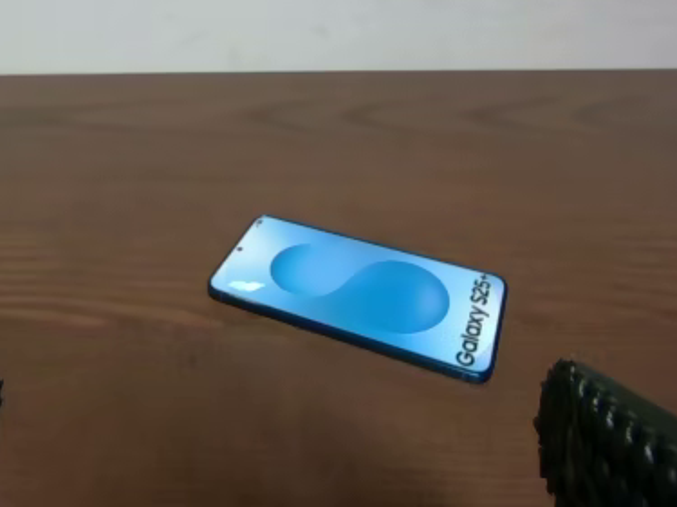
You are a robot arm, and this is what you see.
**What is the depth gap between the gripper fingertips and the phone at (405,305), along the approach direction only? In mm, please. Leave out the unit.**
185

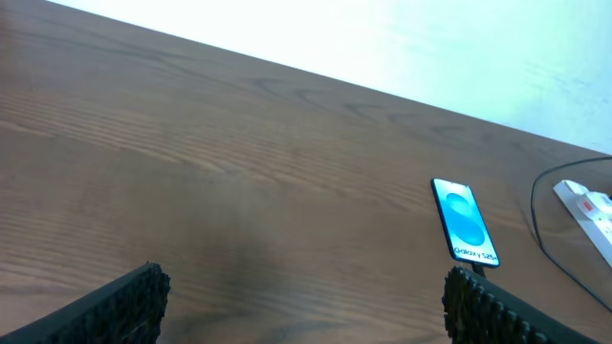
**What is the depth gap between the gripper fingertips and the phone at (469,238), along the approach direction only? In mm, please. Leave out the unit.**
302

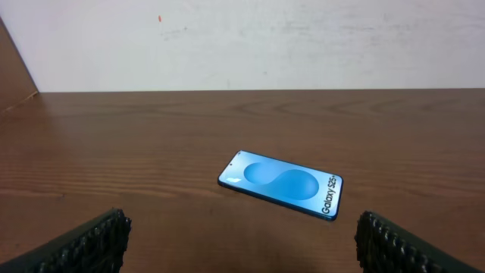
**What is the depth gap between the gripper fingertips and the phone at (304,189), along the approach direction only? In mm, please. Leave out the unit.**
184

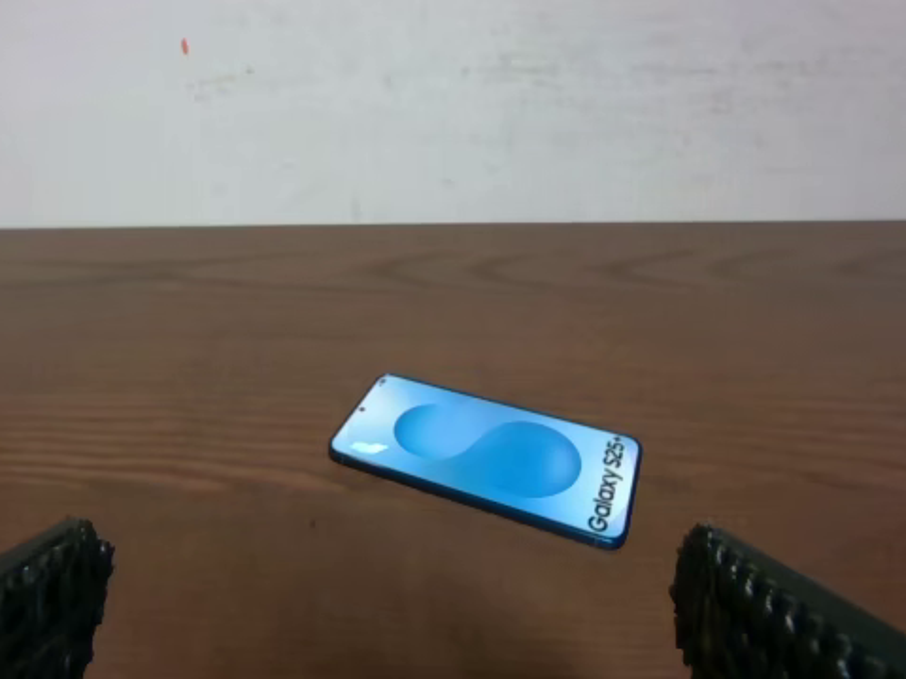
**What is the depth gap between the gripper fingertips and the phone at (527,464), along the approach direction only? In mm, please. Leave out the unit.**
188

